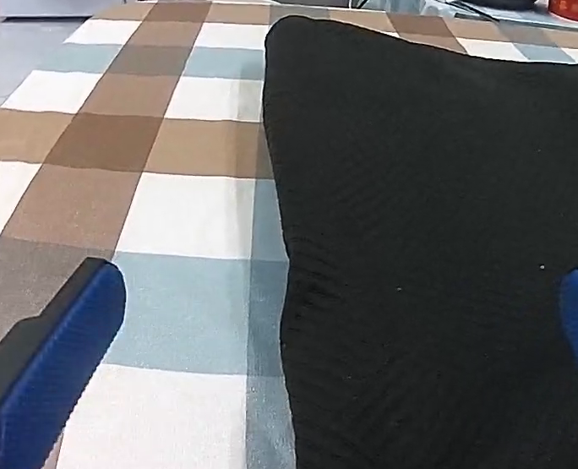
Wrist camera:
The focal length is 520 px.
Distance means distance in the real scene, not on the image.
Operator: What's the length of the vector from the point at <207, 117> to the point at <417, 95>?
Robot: 153 mm
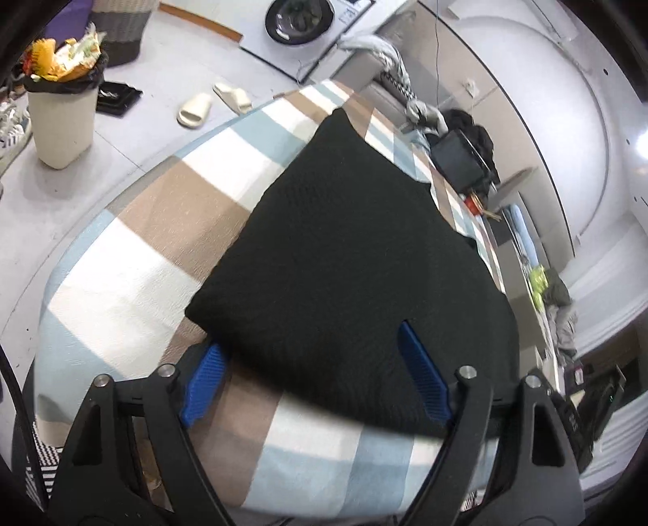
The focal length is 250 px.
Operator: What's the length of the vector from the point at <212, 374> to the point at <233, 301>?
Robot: 39 mm
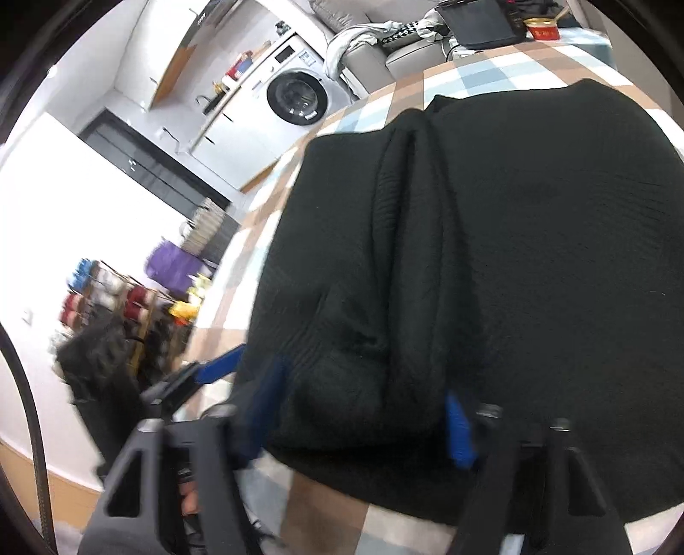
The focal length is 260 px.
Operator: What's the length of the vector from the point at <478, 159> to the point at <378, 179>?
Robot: 88 mm
